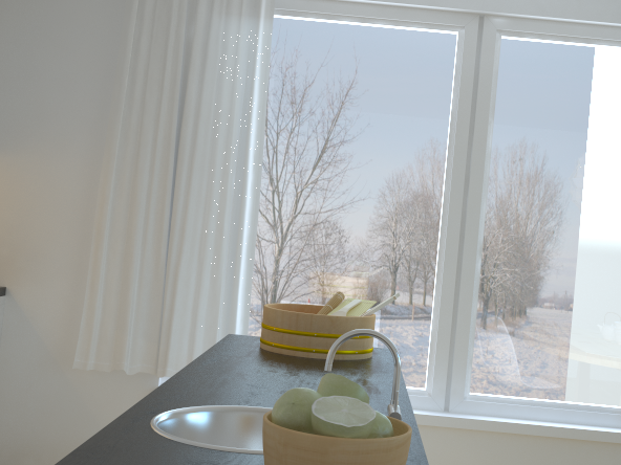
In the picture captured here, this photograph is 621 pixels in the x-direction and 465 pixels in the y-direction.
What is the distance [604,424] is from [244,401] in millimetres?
2784

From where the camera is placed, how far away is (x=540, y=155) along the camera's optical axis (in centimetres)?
442

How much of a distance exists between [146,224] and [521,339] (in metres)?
1.86

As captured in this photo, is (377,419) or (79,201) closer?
(377,419)

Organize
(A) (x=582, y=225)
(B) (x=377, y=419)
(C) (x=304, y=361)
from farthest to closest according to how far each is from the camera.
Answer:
(A) (x=582, y=225)
(C) (x=304, y=361)
(B) (x=377, y=419)

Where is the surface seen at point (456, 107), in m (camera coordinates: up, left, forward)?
(0.60, -0.71, 4.43)

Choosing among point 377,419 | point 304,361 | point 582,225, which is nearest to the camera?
point 377,419

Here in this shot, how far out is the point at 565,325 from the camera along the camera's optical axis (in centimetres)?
442

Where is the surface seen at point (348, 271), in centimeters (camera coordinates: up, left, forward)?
(-19, -19, 447)

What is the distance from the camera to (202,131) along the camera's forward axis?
433 centimetres

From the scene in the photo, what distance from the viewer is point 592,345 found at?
174 inches

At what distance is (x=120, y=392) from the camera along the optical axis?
4436 mm

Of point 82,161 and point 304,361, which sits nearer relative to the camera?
point 304,361

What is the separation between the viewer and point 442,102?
4.45 meters

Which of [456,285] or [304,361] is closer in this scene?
[304,361]

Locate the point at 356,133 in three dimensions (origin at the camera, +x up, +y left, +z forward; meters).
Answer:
(0.48, -0.22, 4.47)

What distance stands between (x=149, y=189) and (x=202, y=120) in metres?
0.40

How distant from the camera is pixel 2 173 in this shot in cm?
447

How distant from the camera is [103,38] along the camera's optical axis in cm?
445

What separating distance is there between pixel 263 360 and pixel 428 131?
6.60 ft

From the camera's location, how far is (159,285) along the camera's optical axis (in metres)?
4.34

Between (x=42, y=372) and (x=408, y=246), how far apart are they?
5.99 feet

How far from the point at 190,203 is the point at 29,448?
4.54 feet
